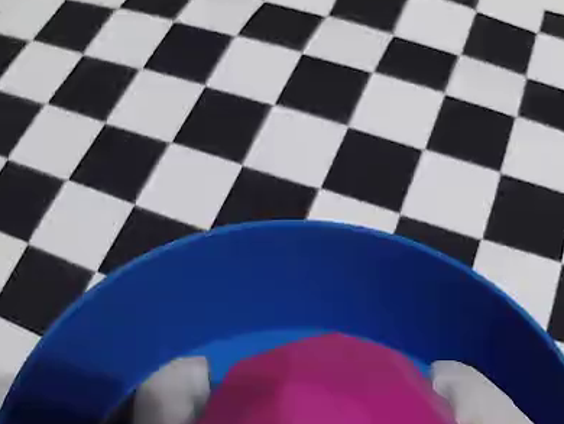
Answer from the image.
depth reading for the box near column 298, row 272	6.0 inches
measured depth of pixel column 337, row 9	9.0 inches
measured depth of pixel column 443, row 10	9.0 inches
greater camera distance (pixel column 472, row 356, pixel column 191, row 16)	Pixel column 191, row 16
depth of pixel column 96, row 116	8.2 inches
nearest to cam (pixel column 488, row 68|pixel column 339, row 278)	Pixel column 339, row 278
